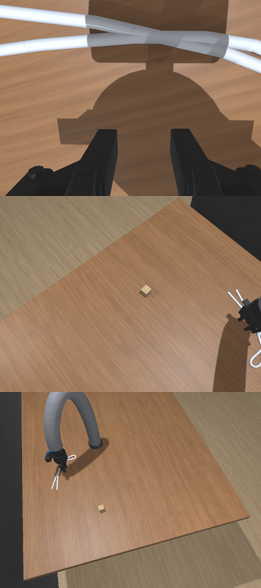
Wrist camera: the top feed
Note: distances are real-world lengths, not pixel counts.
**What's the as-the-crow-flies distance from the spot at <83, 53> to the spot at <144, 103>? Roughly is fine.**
44 millimeters

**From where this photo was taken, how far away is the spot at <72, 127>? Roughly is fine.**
141 millimeters

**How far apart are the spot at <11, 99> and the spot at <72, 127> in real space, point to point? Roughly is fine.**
39 millimeters

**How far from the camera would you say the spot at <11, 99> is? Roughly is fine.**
139 millimeters

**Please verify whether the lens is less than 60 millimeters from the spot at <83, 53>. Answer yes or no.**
no

